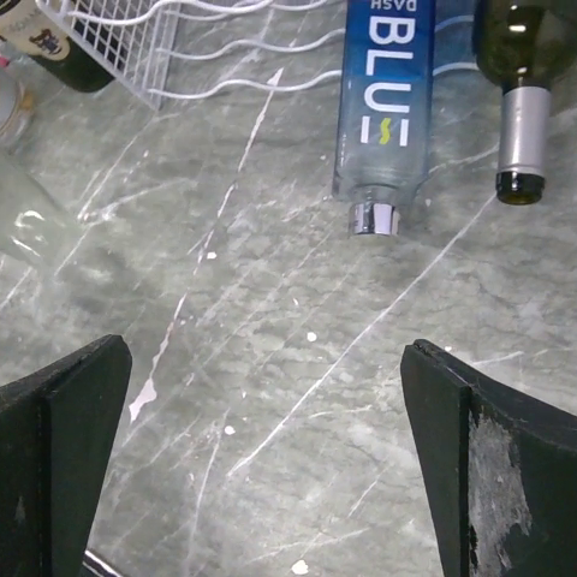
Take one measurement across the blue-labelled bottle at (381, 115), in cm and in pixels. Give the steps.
Actual span ≈ 5.9 cm
Endpoints: (339, 113), (430, 119)
Span in the image = √((430 − 339)² + (119 − 113)²) = 91 px
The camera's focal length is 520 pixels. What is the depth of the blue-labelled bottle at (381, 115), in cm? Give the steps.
Distance from the camera = focal length × actual span ÷ span in the image = 520 × 5.9 ÷ 91 = 33.7 cm
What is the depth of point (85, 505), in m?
0.120
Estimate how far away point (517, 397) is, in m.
0.097
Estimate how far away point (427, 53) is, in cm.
34.1
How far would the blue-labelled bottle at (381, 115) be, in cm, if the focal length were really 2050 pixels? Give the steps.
Distance from the camera = focal length × actual span ÷ span in the image = 2050 × 5.9 ÷ 91 = 132.9 cm
